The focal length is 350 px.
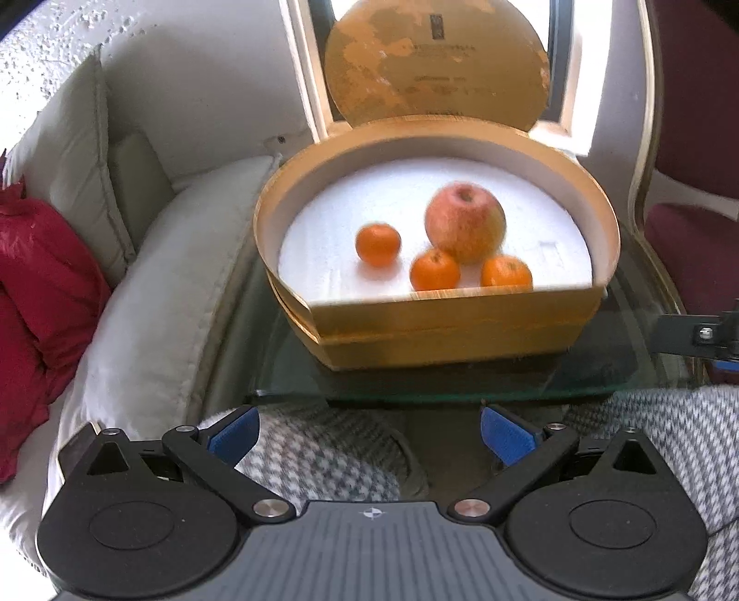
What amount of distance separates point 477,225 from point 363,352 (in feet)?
0.48

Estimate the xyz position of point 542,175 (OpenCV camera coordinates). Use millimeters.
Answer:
(210, -185, 365)

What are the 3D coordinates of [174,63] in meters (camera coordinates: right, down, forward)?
(-0.338, -0.439, 0.380)

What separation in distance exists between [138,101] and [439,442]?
0.85m

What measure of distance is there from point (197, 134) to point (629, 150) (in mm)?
780

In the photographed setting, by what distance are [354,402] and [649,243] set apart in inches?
18.98

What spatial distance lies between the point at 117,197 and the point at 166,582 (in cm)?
63.1

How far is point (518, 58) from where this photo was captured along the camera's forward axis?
1.202 feet

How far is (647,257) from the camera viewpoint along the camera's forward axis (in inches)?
14.48

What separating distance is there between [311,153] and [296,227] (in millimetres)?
96

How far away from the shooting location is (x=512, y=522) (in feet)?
0.17

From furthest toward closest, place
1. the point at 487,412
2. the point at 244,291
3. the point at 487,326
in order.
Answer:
the point at 244,291 > the point at 487,326 > the point at 487,412

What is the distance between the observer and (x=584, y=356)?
0.27 meters

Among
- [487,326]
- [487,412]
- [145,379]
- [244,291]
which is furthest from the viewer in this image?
[244,291]

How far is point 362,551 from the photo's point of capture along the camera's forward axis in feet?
0.16

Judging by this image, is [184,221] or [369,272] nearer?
[369,272]

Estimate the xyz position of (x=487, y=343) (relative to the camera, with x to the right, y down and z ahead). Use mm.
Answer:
(88, 15, 257)

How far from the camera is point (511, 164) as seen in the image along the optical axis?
0.39m

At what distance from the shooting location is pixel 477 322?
0.784 ft

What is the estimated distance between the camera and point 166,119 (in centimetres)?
46.6

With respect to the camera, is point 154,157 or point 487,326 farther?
point 154,157

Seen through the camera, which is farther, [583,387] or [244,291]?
[244,291]

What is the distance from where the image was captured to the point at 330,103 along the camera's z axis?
0.55 meters
